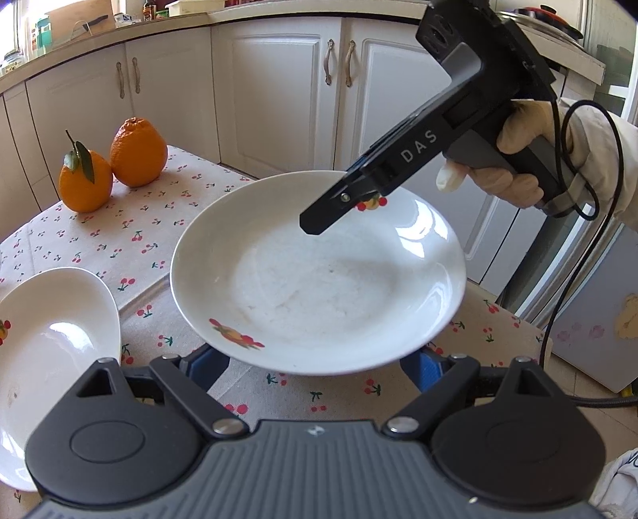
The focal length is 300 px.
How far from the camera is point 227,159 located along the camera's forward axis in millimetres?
1288

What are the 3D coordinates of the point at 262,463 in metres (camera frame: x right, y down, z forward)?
(-0.010, 0.037, 0.048)

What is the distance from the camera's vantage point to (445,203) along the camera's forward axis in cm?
78.0

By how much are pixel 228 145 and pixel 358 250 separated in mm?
1239

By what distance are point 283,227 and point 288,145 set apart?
90.2 cm

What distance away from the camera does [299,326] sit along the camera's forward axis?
0.159 meters

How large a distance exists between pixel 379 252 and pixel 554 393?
150 mm

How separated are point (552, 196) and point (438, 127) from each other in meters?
0.113

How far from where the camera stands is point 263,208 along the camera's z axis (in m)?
0.217

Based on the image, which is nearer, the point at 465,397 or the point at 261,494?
the point at 261,494

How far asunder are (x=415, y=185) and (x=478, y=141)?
2.321 feet

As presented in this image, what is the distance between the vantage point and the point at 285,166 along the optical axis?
108.6cm

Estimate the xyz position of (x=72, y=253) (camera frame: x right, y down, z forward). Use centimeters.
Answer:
(-26.8, -1.7, 24.5)

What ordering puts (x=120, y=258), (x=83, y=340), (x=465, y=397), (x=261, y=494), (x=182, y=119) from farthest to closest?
1. (x=182, y=119)
2. (x=120, y=258)
3. (x=83, y=340)
4. (x=465, y=397)
5. (x=261, y=494)

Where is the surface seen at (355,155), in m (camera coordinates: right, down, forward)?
(0.119, -0.352, 0.876)

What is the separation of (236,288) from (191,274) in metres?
0.030

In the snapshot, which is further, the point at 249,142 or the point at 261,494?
the point at 249,142

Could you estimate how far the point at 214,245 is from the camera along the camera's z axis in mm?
190

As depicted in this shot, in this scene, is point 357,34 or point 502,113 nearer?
point 502,113

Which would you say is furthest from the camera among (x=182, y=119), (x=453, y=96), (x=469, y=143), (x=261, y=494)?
(x=182, y=119)

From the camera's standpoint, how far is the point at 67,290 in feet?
0.598

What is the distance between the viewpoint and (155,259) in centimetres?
24.7

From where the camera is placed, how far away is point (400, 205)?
8.10 inches
